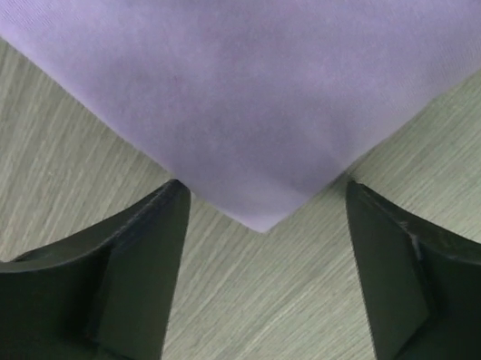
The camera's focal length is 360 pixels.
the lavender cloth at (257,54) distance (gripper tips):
5.5 centimetres
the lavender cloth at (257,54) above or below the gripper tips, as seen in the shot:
above
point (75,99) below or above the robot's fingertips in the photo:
above
